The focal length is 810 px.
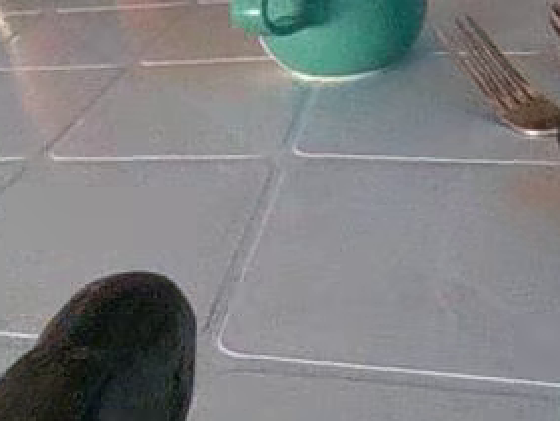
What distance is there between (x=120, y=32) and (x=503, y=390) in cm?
36.4

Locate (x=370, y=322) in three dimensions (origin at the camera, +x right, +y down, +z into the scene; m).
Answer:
(0.023, 0.028, 0.201)

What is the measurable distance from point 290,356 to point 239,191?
0.094 meters

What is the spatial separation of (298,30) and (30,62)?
0.199m

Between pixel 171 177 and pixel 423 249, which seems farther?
pixel 171 177

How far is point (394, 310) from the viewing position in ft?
0.669

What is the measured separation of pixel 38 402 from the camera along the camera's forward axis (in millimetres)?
73

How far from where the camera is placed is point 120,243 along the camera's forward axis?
0.262 metres

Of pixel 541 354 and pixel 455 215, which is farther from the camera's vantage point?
pixel 455 215

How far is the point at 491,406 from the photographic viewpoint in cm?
16.8

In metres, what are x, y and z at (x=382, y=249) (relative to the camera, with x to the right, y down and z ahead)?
(0.030, 0.011, 0.230)

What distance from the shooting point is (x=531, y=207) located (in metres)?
0.234

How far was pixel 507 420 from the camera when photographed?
0.163 metres

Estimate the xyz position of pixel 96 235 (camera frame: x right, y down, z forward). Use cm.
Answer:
(-5.8, 0.8, 27.0)

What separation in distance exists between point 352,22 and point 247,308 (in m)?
0.156

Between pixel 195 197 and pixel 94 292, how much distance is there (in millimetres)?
186

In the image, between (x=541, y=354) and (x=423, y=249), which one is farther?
(x=423, y=249)

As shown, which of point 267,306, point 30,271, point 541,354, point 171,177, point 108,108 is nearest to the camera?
point 541,354

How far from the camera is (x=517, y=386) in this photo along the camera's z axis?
0.563ft

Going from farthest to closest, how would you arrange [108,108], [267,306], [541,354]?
[108,108]
[267,306]
[541,354]

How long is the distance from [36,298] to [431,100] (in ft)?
0.539

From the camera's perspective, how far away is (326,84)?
1.151 feet

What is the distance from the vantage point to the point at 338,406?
177 mm
